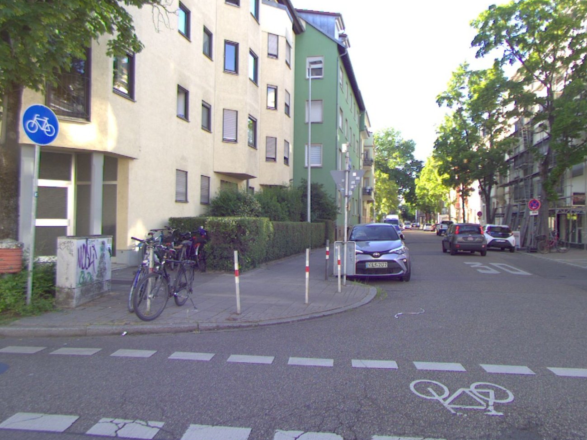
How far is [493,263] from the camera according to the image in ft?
51.0

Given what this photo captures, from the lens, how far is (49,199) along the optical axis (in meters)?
12.4

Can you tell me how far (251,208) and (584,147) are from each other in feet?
56.5

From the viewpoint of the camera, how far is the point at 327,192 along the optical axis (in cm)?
2658

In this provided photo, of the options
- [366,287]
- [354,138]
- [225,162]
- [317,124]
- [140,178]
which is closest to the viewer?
[366,287]

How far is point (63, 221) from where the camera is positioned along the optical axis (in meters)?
12.5

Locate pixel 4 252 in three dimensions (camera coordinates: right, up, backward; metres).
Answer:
(-4.25, -0.46, -6.61)

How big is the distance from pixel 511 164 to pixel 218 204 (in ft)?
104

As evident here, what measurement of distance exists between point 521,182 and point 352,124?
15973 mm

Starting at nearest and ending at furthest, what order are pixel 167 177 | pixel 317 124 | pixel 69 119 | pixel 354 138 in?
1. pixel 69 119
2. pixel 167 177
3. pixel 317 124
4. pixel 354 138

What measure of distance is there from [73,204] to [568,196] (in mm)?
25567

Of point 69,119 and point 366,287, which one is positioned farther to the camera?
point 69,119

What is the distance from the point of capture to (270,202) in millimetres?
19048

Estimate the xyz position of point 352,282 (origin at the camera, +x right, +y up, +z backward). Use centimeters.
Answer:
(136, -138, -1024)

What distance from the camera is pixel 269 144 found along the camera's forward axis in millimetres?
23920

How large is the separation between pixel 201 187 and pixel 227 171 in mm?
2242

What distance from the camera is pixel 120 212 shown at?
480 inches

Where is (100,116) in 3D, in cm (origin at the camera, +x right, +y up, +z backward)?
(-469, 243, -1085)

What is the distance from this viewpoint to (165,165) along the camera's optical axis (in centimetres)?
1423

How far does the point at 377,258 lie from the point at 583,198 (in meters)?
20.7

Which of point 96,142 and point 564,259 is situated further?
point 564,259

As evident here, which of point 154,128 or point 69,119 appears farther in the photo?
point 154,128

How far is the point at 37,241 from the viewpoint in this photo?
481 inches
